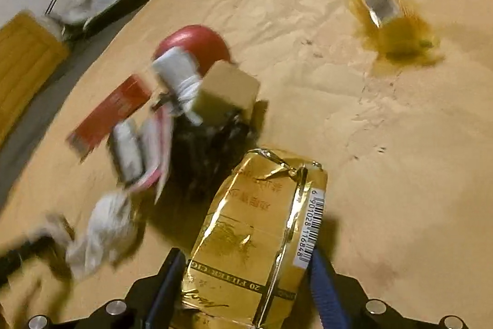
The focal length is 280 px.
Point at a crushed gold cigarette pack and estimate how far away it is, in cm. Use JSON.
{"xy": [255, 249], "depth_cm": 11.4}
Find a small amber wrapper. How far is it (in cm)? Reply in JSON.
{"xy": [391, 21], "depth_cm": 16.6}
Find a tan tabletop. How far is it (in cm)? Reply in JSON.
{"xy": [473, 213], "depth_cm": 10.8}
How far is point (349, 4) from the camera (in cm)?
27.2
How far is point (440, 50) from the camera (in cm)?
17.3
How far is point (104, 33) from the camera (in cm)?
113.8
